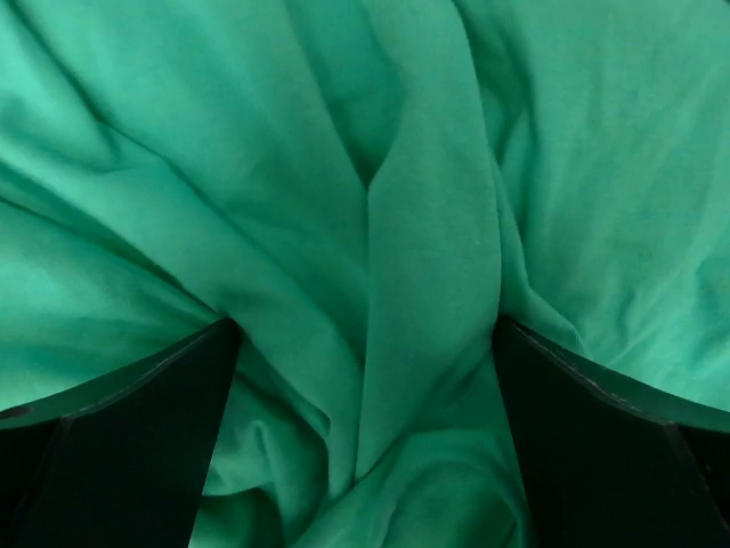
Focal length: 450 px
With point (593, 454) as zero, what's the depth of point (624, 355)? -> 4.2 cm.
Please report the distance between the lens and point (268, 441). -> 12.1 cm.
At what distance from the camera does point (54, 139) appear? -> 10.9 cm.
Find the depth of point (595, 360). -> 12.5 cm.
